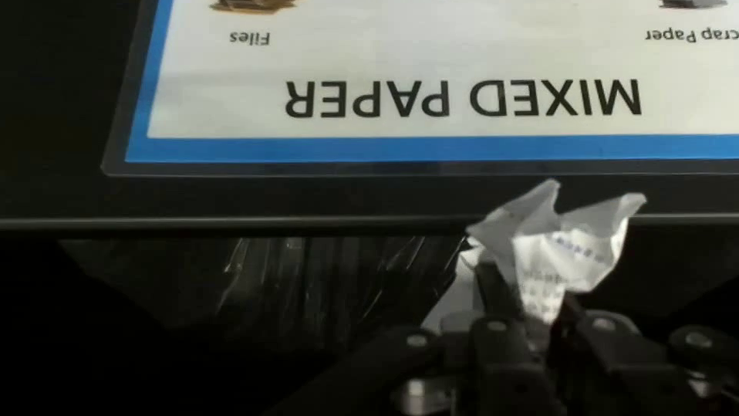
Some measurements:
How far away from the viewer does the surface at <700, 289> sit? No need to be exact. Tell me briefly.

Approximately 37 cm.

What's the camera depth reading for the surface at <525, 413>? No need to be exact. Tell me briefly.

9 cm.

does the surface at <312, 129> exceed 40 cm in distance from the camera
Write 1 for yes and 0 for no.

0

From the camera, how far is the surface at <483, 383>? No need to be exact. Tell me briefly.

About 10 cm.

Give an estimate of the distance between the surface at <483, 383> and the surface at <525, 413>. No need to be exact. Tell me briefly.

Somewhere around 1 cm.

Would you say the surface at <494, 21> lies more than 40 cm from where the camera is? Write 1 for yes and 0 for no.

0

Estimate the distance between the camera and the surface at <698, 107>. No need to be exact. Tell me briefly.

Estimated at 23 cm.

